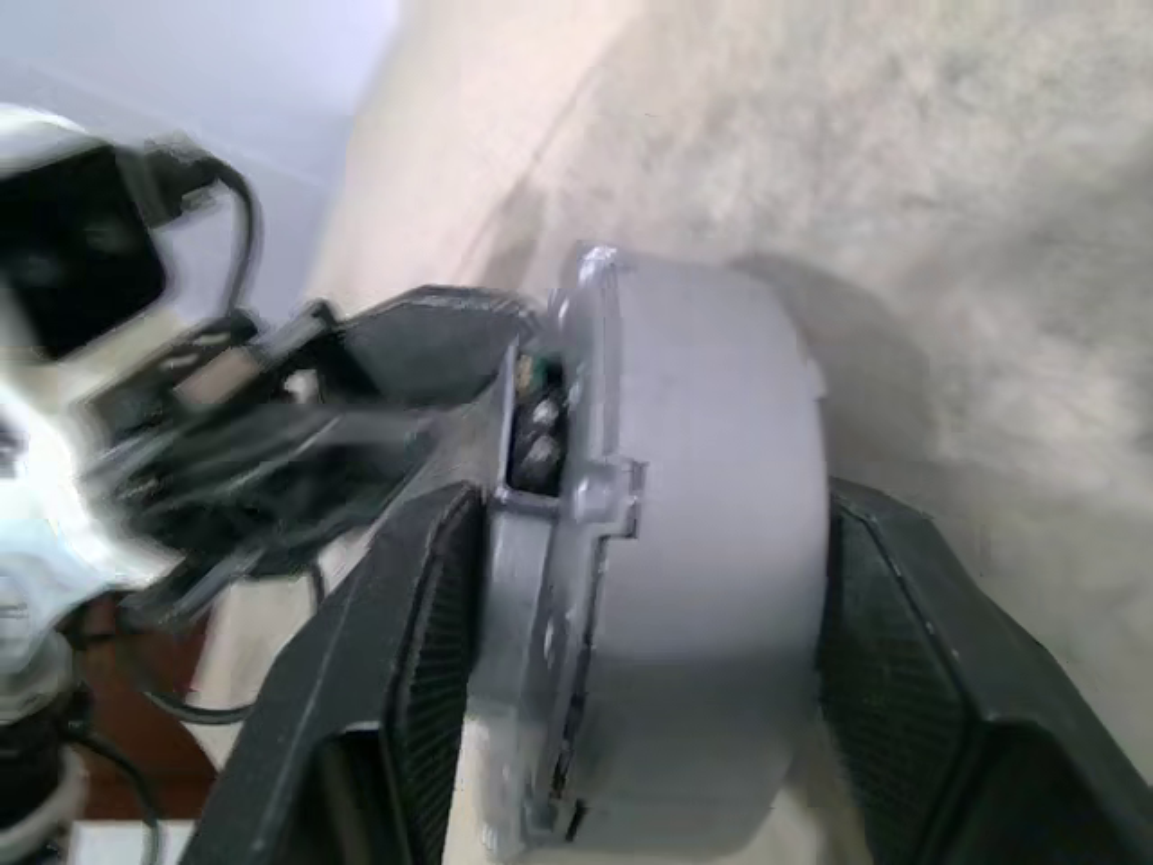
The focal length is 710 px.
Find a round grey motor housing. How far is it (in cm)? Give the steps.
Location: (642, 701)
Edge pixels: (490, 547), (825, 573)
Apparent size = √((825 - 490)² + (573 - 547)²) = 336 px
Physical size ≈ 3.9 cm
Depth = focal length × physical size / apparent size = 710 × 3.9 / 336 = 8.2 cm
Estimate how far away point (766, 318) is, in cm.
9.7
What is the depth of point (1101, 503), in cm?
7.7
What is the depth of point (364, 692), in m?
0.062
